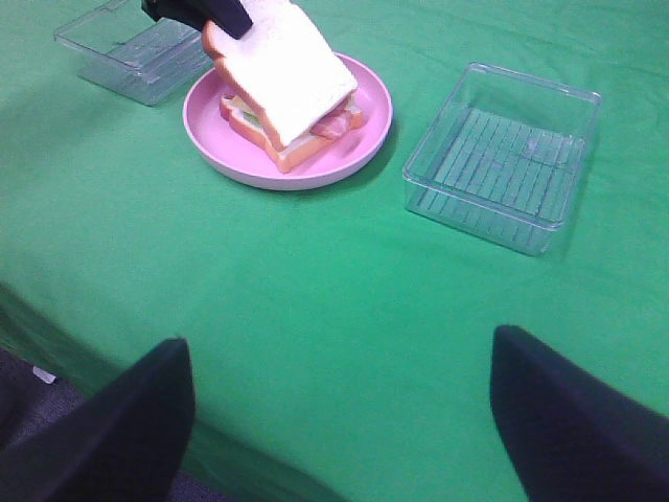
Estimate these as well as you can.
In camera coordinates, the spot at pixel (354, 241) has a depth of 17.5 inches.
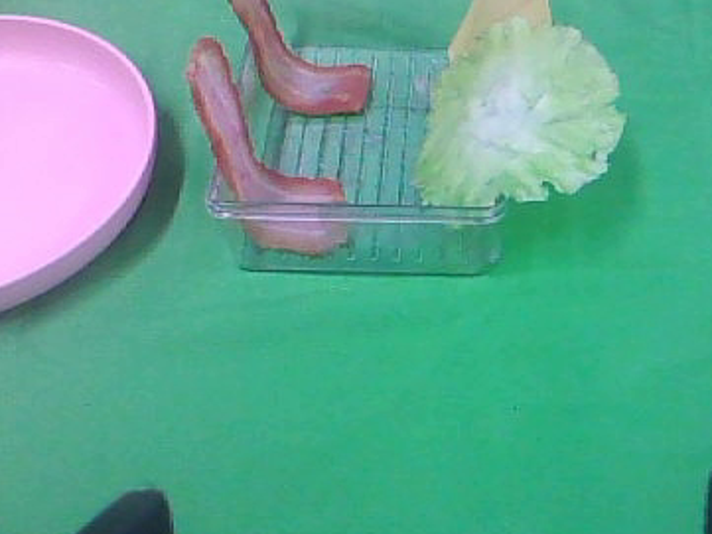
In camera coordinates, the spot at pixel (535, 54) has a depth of 18.1 inches.
